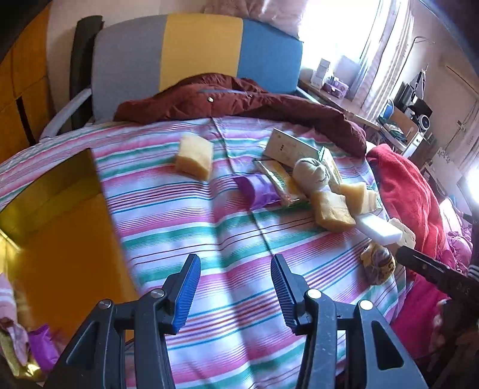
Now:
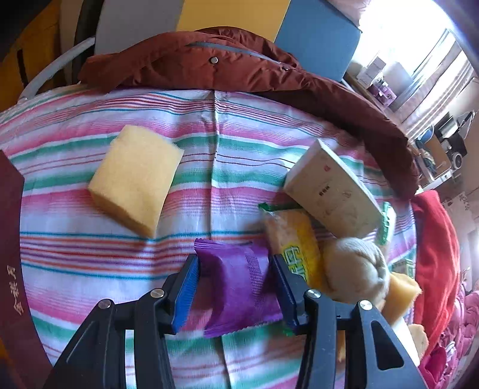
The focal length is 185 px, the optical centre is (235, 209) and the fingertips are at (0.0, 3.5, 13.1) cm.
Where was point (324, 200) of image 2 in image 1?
[284, 152]
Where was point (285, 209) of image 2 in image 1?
[266, 160]
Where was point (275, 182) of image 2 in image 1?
[258, 154]
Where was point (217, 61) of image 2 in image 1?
[212, 100]
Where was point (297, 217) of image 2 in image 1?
[273, 163]
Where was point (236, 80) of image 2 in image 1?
[224, 108]
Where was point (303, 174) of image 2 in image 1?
[269, 143]
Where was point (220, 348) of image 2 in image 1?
[254, 221]
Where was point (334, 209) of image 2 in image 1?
[291, 155]
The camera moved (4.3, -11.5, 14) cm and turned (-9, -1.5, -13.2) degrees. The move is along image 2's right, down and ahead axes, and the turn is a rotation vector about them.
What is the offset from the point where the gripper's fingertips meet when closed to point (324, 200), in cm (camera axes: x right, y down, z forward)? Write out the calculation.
Same point in image 1: (284, 152)
Lens distortion: small
Without the rotation = (284, 152) rotated by (9, 1.5, 13.2) degrees = (308, 132)
Disparity in y = 132 − 200 = -68 px
Pixels from centre = 132 − 209 = -77 px
Depth = (focal length × move down − pixels from centre × move ahead) ÷ disparity = (185 × (-11.5) − (-77) × 14) ÷ (-68) = (-2127.5 − (-1078)) ÷ (-68) = -1049.5 ÷ (-68) = 15.4 cm
Right of the camera ≈ 8.1 cm
Down from the camera ≈ -0.8 cm
Offset = (right, down, depth) − fingertips = (8.1, -0.8, 15.4) − (0.0, 3.5, 13.1) = (8.1, -4.3, 2.3) cm
Between the fingers? no
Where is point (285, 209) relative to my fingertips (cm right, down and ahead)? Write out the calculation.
Same point in image 1: (266, 160)
Lens distortion: small
Without the rotation = (266, 160) rotated by (9, 1.5, 13.2) degrees = (287, 137)
Disparity in y = 137 − 209 = -72 px
Pixels from centre = 137 − 209 = -72 px
Depth = (focal length × move down − pixels from centre × move ahead) ÷ disparity = (185 × (-11.5) − (-72) × 14) ÷ (-72) = (-2127.5 − (-1008)) ÷ (-72) = -1119.5 ÷ (-72) = 15.5 cm
Right of the camera ≈ 4.4 cm
Down from the camera ≈ 0.1 cm
Offset = (right, down, depth) − fingertips = (4.4, 0.1, 15.5) − (0.0, 3.5, 13.1) = (4.4, -3.4, 2.4) cm
Between the fingers? no
